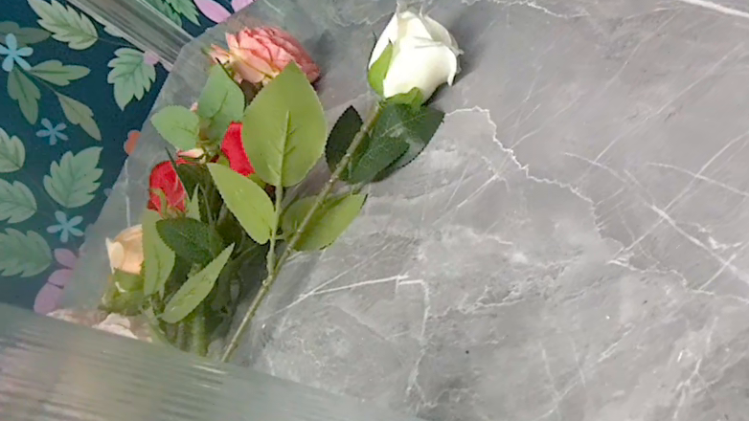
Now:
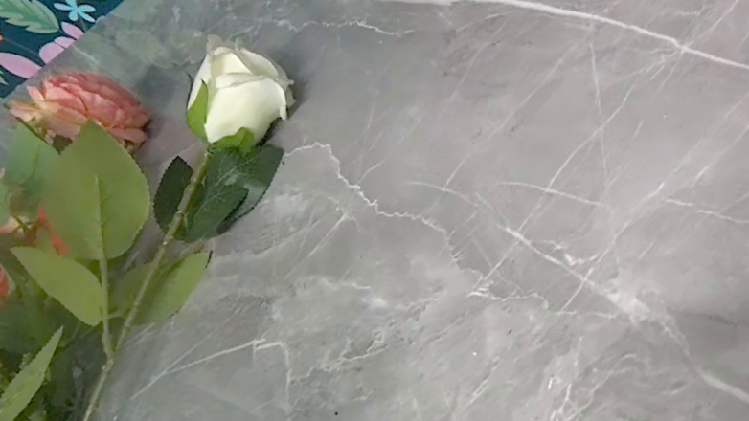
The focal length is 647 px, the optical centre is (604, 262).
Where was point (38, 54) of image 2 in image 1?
[231, 2]
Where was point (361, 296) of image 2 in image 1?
[503, 249]
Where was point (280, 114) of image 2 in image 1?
[447, 79]
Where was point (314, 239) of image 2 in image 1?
[464, 193]
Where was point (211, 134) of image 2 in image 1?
[387, 89]
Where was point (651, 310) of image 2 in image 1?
out of view
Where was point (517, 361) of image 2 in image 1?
[650, 330]
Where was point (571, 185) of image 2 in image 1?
[723, 174]
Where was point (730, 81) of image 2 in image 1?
out of view
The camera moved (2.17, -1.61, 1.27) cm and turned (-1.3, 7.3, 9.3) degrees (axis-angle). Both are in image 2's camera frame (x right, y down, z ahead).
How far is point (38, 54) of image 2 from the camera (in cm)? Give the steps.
In image 1: (231, 2)
Lens distortion: small, but non-square pixels can throw off triangulation
Estimated depth ~ 69.2 cm
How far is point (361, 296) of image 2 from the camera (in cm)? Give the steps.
In image 1: (503, 249)
Lens distortion: small
Corrected for the turn = (503, 249) rotated by (1.3, -7.3, -9.3) degrees = (415, 258)
Parallax in x = 415 - 361 = 54 px
Pixels from centre = 415 - 604 = -189 px
Depth = (focal length * move right - pixels from centre * move ahead) / parallax = (647 * 2.17 - (-189) * 1.27) / 54 = (1403.99 - (-240.03)) / 54 = 1644.02 / 54 = 30.4 cm
